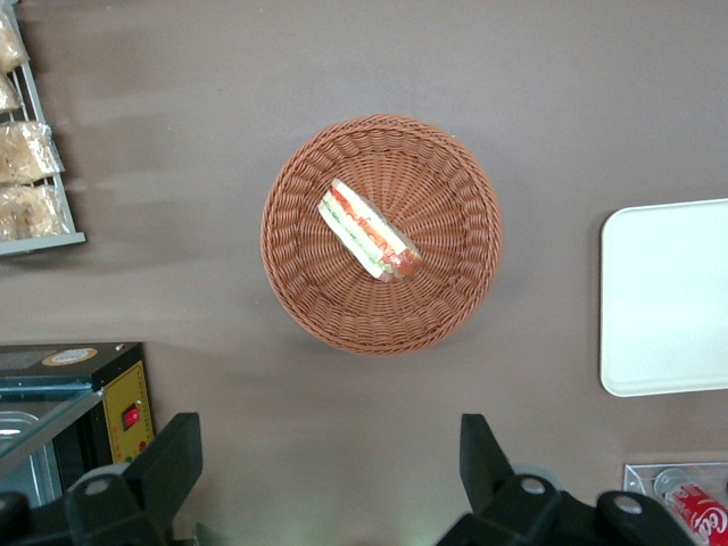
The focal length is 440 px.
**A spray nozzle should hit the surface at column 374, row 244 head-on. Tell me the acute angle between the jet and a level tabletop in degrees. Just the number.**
50

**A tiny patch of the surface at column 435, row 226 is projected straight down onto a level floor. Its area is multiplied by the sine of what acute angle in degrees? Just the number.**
88

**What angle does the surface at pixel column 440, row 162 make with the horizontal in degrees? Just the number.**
60

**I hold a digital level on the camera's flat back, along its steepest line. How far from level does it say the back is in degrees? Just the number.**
11

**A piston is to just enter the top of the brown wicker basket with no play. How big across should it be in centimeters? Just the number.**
27

